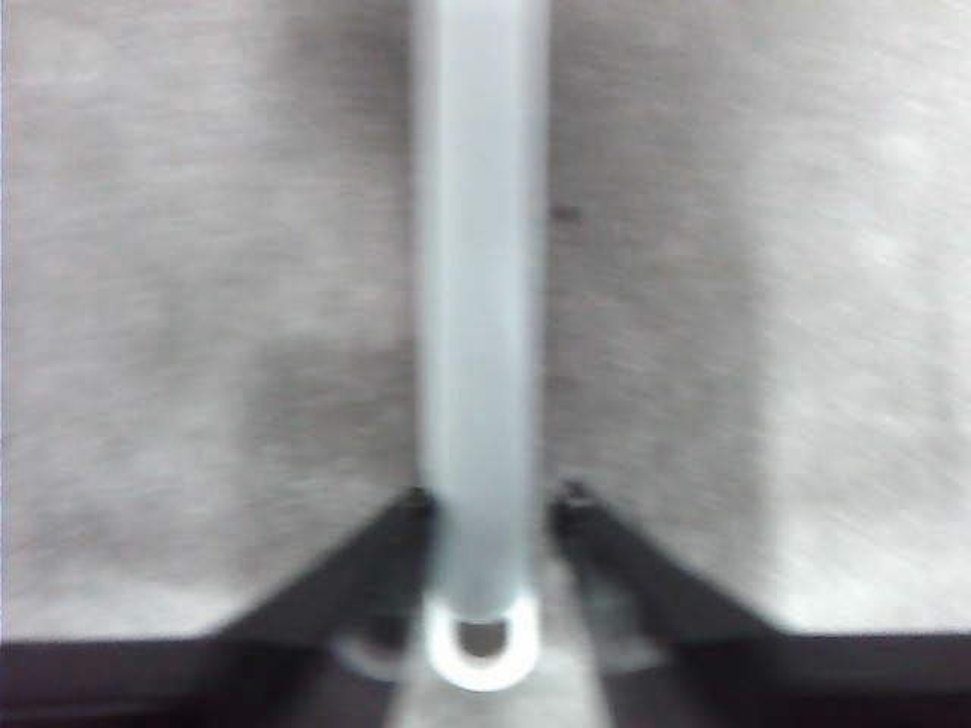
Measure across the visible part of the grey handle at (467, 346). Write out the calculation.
True size: about 2.4 cm
Opposite edges: (417, 346), (540, 346)
Size in pixels = 540 - 417 = 123 px
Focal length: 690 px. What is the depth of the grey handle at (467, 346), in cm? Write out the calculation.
Distance from the camera = focal length * true size / size in pixels = 690 * 2.4 / 123 = 13.5 cm
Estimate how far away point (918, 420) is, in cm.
14.0
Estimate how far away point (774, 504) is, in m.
0.137
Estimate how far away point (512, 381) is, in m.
0.126
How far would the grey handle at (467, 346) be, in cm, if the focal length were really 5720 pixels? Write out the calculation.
Distance from the camera = focal length * true size / size in pixels = 5720 * 2.4 / 123 = 111.6 cm
